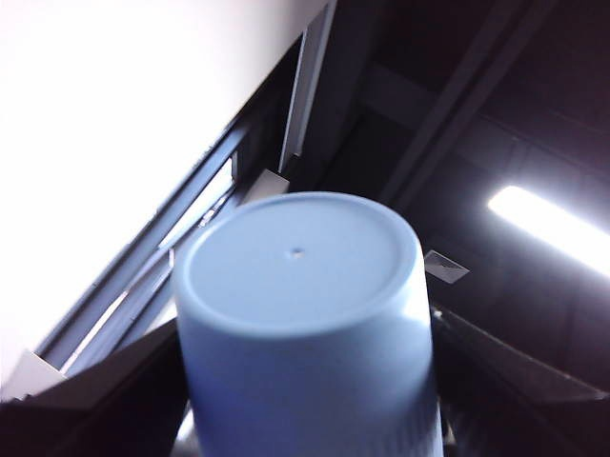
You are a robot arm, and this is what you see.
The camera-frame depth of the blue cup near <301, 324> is 0.081 m.
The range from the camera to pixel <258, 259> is 0.096 m.
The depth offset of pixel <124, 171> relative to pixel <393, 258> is 1.091 m.
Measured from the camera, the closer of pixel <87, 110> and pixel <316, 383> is pixel <316, 383>.
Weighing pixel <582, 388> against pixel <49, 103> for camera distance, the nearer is pixel <582, 388>.
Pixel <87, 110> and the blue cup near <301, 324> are 1.050 m apart.
